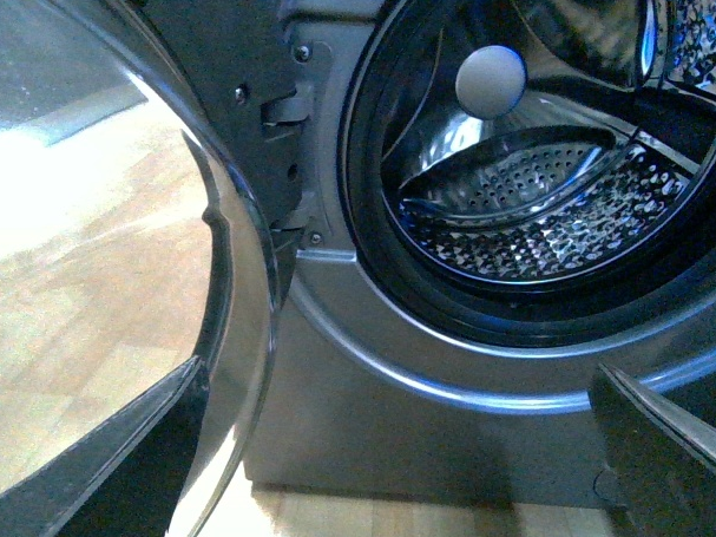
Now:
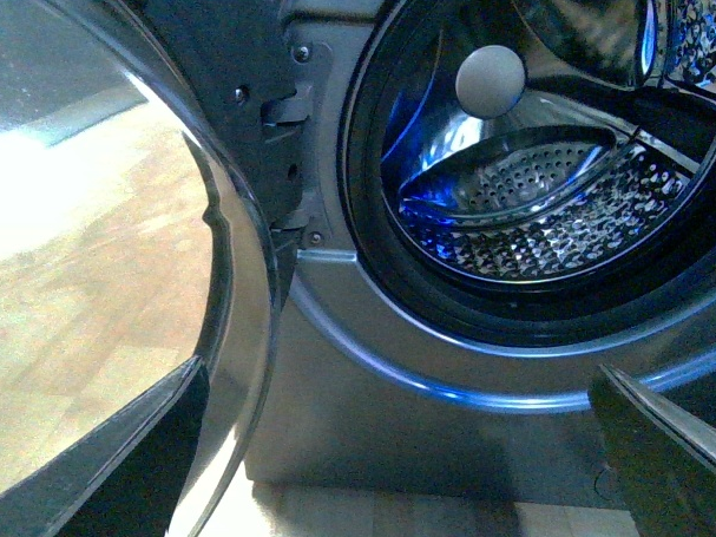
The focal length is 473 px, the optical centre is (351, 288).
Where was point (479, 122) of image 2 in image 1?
[479, 122]
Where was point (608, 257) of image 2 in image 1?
[607, 258]
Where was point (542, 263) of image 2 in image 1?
[541, 264]
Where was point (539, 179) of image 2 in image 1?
[539, 180]
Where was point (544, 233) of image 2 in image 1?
[543, 233]
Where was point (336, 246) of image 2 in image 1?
[336, 246]
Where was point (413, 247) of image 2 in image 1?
[413, 247]
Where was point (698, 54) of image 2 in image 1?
[698, 55]
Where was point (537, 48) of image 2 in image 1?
[537, 49]
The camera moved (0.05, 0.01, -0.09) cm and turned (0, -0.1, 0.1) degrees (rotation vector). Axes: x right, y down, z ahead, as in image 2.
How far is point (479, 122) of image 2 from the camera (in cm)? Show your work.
Same point in image 1: (479, 122)
Lens distortion: small
Without the rotation = (479, 122) rotated by (0, 0.1, -0.1) degrees = (480, 122)
Shift in x = 480 - 479 = 1 px, too small to triangulate
Depth ~ 78.1 cm
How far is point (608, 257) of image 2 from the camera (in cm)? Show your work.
Same point in image 1: (607, 258)
Lens distortion: small
Without the rotation = (607, 258) rotated by (0, 0.1, -0.1) degrees = (608, 258)
Shift in y = 258 - 257 = 1 px, too small to triangulate
Depth ~ 52.2 cm
